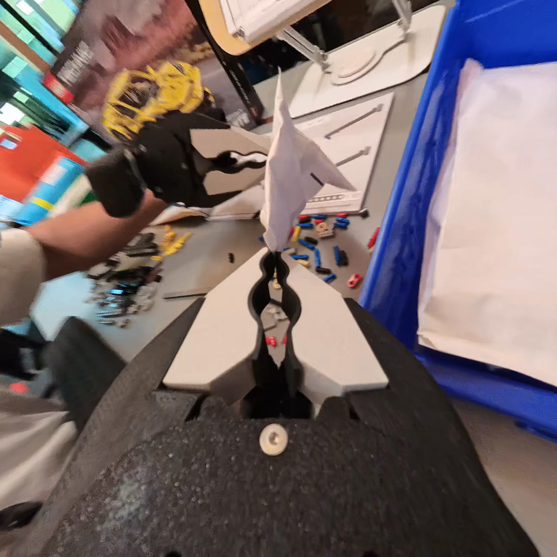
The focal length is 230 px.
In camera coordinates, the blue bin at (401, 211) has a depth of 13cm.
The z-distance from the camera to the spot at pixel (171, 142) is 23cm.
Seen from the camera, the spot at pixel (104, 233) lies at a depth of 37cm.
